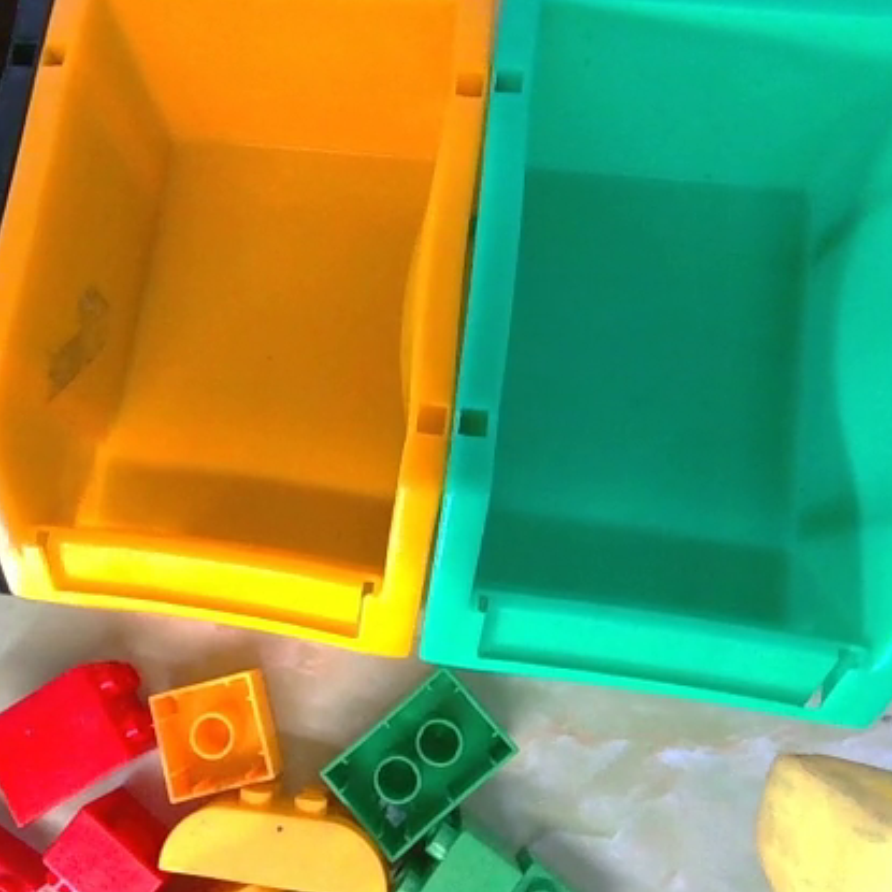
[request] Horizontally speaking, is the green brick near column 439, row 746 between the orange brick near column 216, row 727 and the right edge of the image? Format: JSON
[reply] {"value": "yes"}
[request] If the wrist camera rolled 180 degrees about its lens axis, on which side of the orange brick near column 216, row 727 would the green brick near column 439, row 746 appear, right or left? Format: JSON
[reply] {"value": "left"}
